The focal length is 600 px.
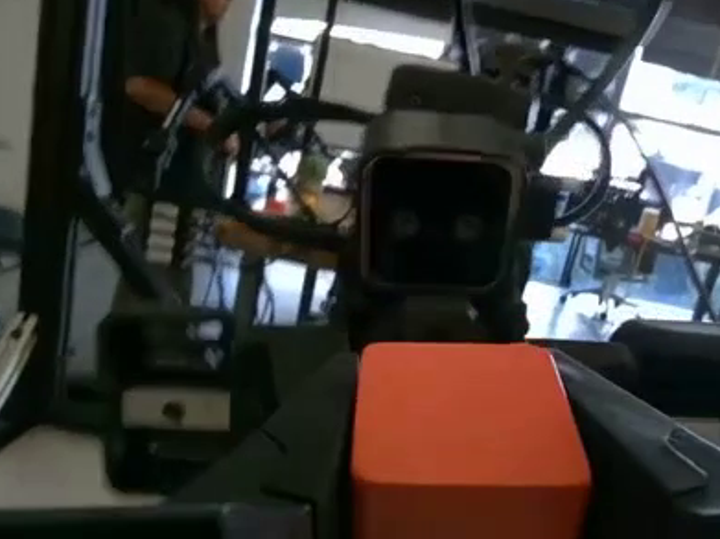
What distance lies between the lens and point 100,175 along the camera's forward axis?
525mm

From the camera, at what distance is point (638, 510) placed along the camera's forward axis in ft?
0.23

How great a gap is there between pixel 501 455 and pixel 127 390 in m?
0.13

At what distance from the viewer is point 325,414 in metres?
0.08

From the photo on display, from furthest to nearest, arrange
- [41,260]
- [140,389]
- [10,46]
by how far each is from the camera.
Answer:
[10,46], [41,260], [140,389]

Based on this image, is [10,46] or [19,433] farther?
[10,46]

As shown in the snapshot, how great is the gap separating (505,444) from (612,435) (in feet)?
0.05

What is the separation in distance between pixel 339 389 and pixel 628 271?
4.28m

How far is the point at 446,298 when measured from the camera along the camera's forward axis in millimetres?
178

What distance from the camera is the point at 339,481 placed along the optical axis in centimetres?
7.2

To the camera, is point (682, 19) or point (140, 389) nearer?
point (140, 389)

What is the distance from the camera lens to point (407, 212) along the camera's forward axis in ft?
0.56

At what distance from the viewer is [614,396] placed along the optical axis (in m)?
0.08

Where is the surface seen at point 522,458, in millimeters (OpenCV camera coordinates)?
(20, 23, 72)

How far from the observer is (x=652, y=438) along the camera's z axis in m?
0.07

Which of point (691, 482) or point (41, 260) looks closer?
point (691, 482)

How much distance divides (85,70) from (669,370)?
1.621 ft

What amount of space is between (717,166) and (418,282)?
4502mm

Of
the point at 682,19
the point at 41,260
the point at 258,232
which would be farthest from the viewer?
the point at 682,19

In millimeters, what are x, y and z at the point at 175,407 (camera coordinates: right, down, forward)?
(-52, 39, 172)

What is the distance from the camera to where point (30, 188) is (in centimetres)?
51.7

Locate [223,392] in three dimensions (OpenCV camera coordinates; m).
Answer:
(-0.038, 0.035, 0.172)
